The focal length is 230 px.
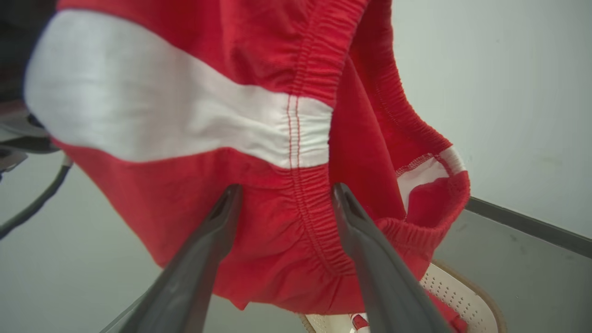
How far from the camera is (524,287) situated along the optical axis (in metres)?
0.440

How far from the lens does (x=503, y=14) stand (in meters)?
0.326

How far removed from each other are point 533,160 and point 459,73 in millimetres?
217

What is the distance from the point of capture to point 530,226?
48.5 cm

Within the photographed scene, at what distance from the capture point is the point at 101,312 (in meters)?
0.519

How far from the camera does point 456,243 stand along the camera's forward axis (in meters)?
0.555

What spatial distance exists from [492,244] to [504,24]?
1.496ft

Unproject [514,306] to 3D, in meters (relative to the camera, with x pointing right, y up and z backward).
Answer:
(0.431, -0.242, -0.425)

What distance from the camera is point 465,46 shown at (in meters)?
0.392

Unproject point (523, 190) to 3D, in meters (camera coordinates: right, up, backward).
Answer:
(0.477, -0.011, -0.459)

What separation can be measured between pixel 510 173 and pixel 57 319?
3.376ft

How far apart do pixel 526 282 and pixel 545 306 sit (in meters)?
0.051

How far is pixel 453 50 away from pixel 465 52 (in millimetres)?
23

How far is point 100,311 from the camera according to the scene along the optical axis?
1.698 feet

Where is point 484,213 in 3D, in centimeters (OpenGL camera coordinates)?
(47.7, -7.4, -56.3)

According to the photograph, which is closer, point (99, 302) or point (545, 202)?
point (545, 202)

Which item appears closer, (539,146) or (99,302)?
(539,146)

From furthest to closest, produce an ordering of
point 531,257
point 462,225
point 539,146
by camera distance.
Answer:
point 462,225
point 531,257
point 539,146

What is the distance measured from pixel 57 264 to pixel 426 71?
90.7 centimetres

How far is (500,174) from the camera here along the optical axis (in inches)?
18.90

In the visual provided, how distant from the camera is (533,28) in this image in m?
0.310

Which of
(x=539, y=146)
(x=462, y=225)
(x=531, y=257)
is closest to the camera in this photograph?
(x=539, y=146)

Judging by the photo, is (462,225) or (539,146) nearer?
(539,146)
